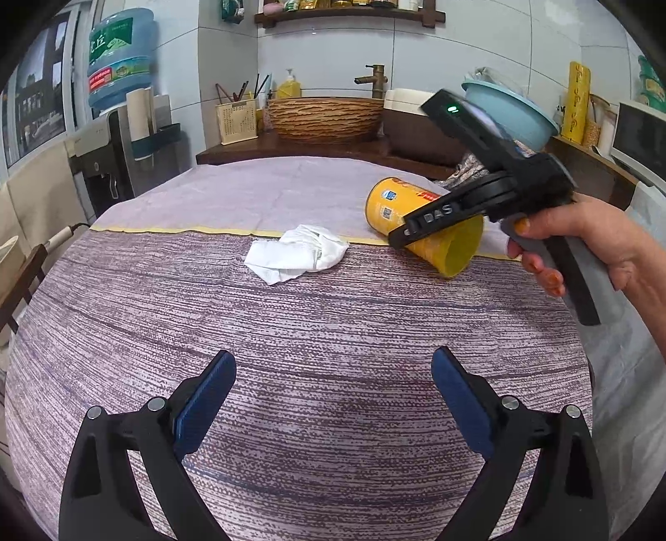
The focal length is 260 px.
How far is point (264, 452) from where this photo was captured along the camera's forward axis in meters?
0.124

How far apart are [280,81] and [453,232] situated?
1071 mm

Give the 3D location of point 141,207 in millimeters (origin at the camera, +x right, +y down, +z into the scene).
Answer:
(-350, -131, 354)

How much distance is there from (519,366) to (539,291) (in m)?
0.127

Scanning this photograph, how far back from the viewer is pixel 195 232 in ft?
0.960

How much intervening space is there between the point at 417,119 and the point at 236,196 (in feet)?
1.453

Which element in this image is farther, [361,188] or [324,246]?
[361,188]

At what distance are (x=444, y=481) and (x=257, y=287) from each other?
0.705 ft

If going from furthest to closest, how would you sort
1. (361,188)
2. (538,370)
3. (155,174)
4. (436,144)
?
1. (155,174)
2. (436,144)
3. (361,188)
4. (538,370)

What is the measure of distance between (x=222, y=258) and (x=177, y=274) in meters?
0.053

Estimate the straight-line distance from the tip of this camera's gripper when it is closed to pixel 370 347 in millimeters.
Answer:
63

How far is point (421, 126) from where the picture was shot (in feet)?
1.642

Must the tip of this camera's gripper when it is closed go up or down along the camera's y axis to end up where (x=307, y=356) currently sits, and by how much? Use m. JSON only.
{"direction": "down", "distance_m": 0.021}

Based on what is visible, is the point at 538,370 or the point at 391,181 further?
the point at 391,181

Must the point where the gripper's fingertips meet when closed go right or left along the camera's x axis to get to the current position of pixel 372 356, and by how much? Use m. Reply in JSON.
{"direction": "right", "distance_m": 0.028}

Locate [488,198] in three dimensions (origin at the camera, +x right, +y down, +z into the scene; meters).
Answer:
(0.099, -0.052, 0.137)

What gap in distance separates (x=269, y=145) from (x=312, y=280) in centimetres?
62.6

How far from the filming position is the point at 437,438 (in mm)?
131

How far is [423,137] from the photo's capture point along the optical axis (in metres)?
0.521

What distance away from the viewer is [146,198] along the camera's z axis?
379 millimetres

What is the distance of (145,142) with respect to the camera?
535 mm

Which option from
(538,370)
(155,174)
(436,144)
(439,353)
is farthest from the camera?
(155,174)

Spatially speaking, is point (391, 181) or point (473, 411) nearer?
point (473, 411)

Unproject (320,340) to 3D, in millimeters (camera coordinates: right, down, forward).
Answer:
(-10, 46, 188)

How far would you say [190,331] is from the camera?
0.611 feet

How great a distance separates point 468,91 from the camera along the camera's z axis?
55.5 cm

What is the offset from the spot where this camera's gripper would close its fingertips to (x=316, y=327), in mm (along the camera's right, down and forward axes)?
(-13, 3, 68)
